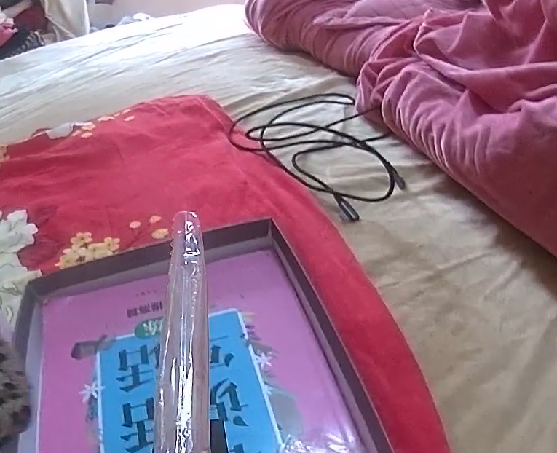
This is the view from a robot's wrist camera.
Prompt: Find the distance between the surface at (193, 284) and the camera. Report lengths in centimetres. Tell me briefly.
Response: Maybe 11.5 centimeters.

Prompt: Please report the distance between the lens and the surface at (204, 66). Report lengths in centimetres. Tell me briefly.
Response: The depth is 94.8 centimeters.

Prompt: Tell me the distance between the camera and the surface at (112, 295). Report lengths in centimetres. Tell me briefly.
Response: Estimated at 36.0 centimeters.

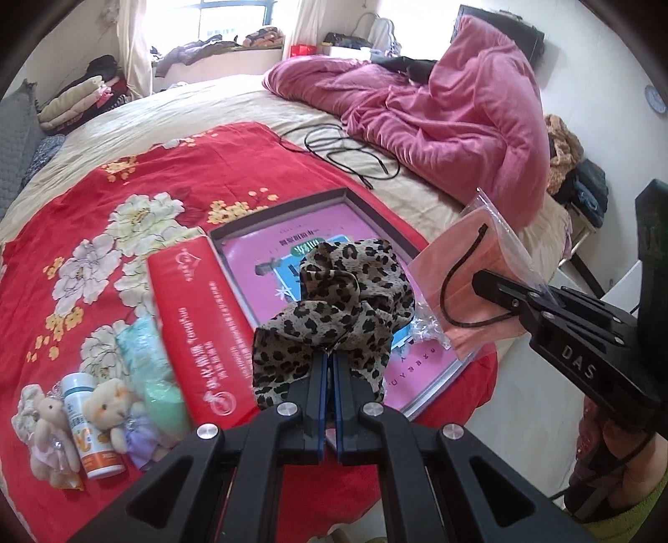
Prompt: Find the distance between the surface at (190, 400) and the camera. Report lengths in centimetres. Tell me briefly.
Response: Maybe 14.2 centimeters.

Prompt: Please report the distance between the lens and the surface at (450, 284). Report lengths in centimetres. Tell me briefly.
Response: The depth is 18.0 centimeters.

Prompt: Tell me the distance between the camera and the surface at (370, 85). Report lengths in centimetres. Tell me briefly.
Response: Estimated at 63.5 centimeters.

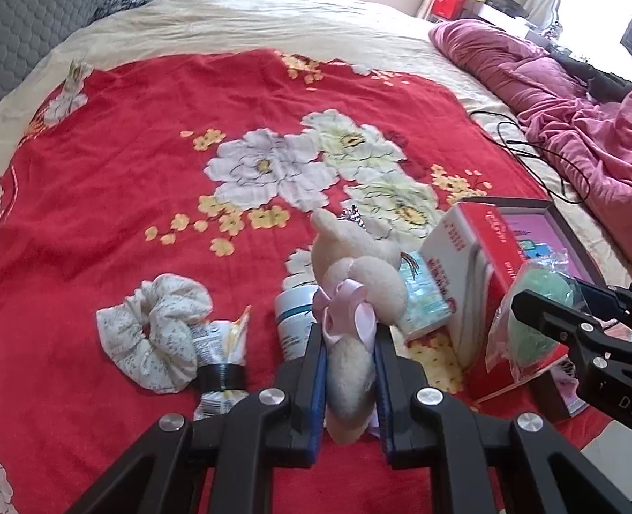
Prompt: Find the distance between the surface at (167, 349) and the camera. Report lengths in centimetres. Tell me briefly.
Response: Maybe 20.9 centimeters.

Prompt: Please report the distance between the lens and the surface at (300, 321). Report lengths in centimetres. Tell me briefly.
Response: The depth is 24.1 centimeters.

Prompt: Tell me the distance between the camera and the surface at (562, 334). Report lengths in centimetres. Tell me briefly.
Response: Estimated at 12.4 centimeters.

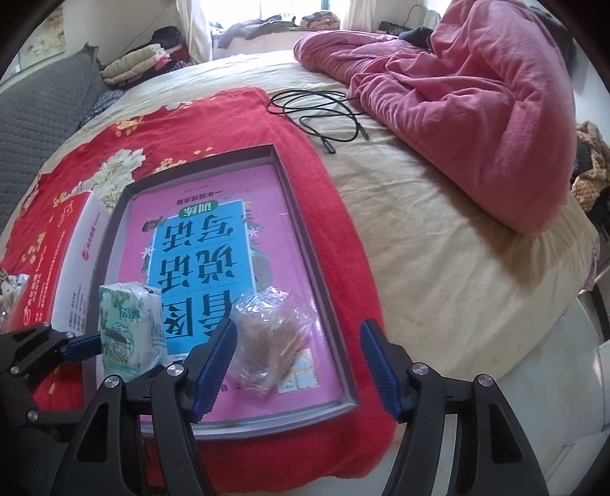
Prompt: Find the distance between the surface at (315, 70) and the camera. Report lengths in centimetres. Tell me briefly.
Response: Maybe 69.0 centimeters.

Prompt: Please report the distance between the lens and the surface at (176, 298). Report lengths in centimetres. Tell me briefly.
Response: The depth is 19.7 centimeters.

Prompt: Tell me the distance between the camera and the surface at (328, 198). Report lengths in centimetres. Tell me briefly.
Response: Estimated at 24.7 centimeters.

